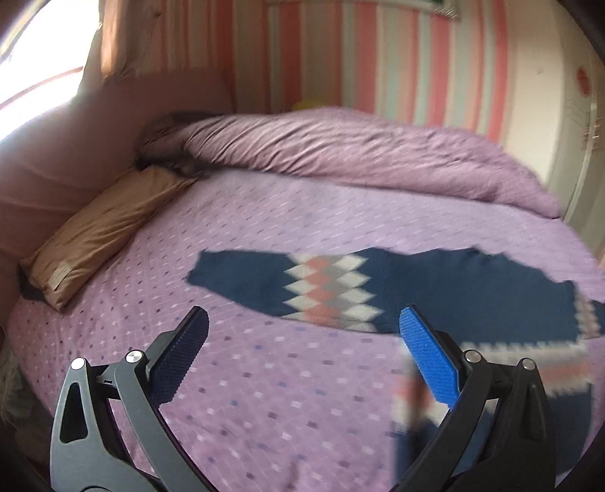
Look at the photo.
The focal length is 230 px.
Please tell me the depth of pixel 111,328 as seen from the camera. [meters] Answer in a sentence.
Relative to the camera, pixel 111,328 sits at a depth of 0.317 meters.
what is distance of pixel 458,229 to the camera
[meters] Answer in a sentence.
The camera sees pixel 458,229 at a depth of 0.568 meters.
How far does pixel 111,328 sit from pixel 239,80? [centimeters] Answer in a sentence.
A string stretched from pixel 239,80 to pixel 111,328 would measure 179.4 centimeters.
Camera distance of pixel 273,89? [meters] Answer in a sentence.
Along the camera's viewing axis, pixel 273,89 is 1.445 meters out.
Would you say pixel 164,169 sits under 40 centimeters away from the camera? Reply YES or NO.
NO
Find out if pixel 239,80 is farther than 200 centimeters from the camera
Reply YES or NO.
NO
